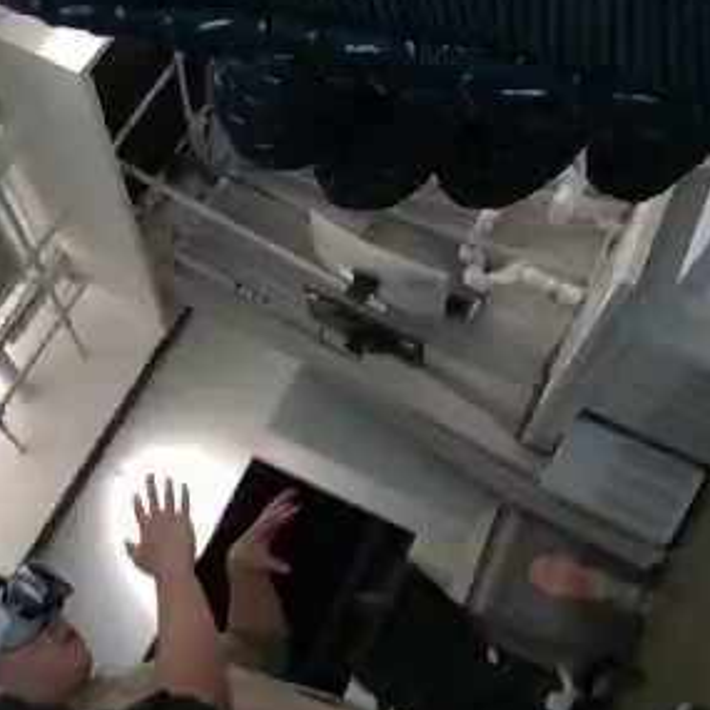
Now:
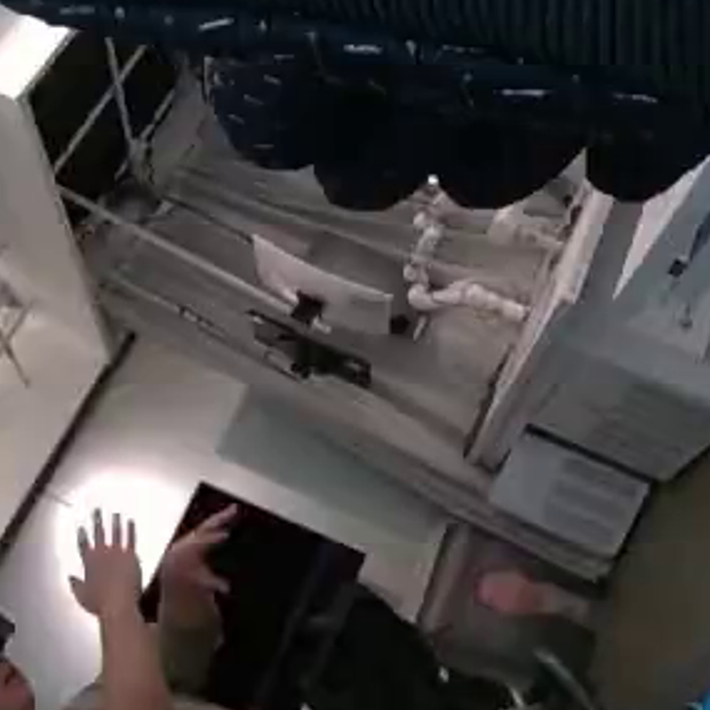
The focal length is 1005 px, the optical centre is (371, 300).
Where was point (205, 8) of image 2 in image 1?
on the gripper
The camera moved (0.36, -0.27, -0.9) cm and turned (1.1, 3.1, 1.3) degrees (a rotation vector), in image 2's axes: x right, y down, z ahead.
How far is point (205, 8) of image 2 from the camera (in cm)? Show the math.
In image 1: it moves with the camera, so can't triangulate
Depth ~ 8.4 cm
